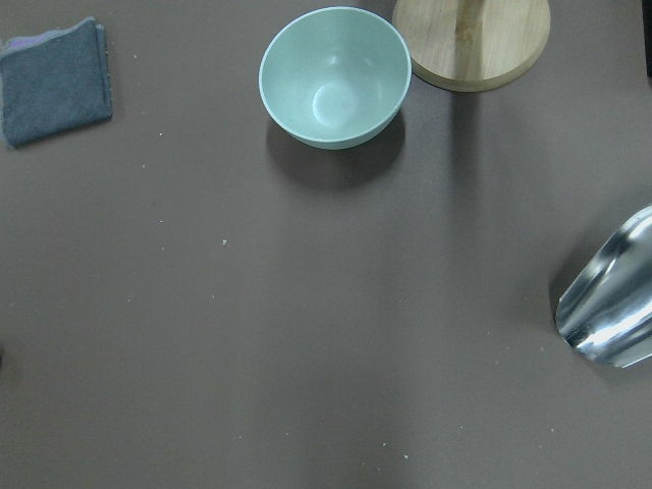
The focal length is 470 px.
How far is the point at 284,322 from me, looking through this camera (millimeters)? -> 423 millimetres
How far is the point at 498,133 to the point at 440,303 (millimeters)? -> 167 millimetres
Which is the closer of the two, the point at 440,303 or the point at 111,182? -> the point at 440,303
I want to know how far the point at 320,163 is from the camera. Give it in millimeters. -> 454 millimetres
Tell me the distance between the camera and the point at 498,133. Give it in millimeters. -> 436 millimetres
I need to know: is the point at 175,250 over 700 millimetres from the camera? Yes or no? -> no
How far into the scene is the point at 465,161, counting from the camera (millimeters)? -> 435 millimetres
